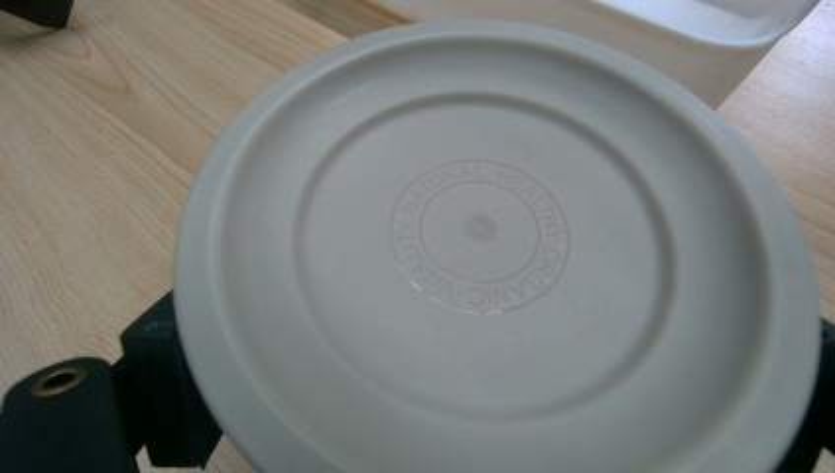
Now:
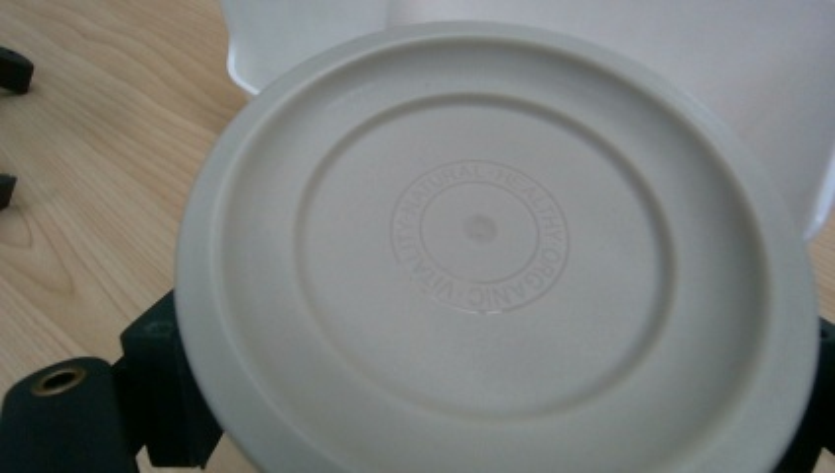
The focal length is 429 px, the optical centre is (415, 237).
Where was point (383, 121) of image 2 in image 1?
moved
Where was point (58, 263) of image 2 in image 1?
[114, 70]
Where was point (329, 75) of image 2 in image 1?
moved
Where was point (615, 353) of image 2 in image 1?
moved
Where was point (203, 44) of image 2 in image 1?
out of view
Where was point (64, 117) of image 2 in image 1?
out of view
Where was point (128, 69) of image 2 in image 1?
out of view
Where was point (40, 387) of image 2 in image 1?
on the gripper
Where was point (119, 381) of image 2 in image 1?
on the gripper
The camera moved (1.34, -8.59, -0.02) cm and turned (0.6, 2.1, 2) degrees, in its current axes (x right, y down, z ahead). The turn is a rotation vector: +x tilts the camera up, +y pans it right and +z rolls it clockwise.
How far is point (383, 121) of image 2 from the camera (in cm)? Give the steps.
In image 1: it moved, so can't triangulate
Depth by eye ≈ 8.9 cm
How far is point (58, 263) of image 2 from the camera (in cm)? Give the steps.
In image 1: (114, 70)
Lens distortion: small
Without the rotation = (114, 70) rotated by (-0.6, -2.1, -2) degrees = (85, 82)
Shift in y = 82 − 263 = -181 px
Pixels from centre = 82 − 237 = -155 px
Depth = (focal length × move down − pixels from centre × move ahead) / shift = (429 × (-8.59) − (-155) × (-0.02)) / (-181) = (-3685.11 − 3.1) / (-181) = -3688.21 / (-181) = 20.4 cm
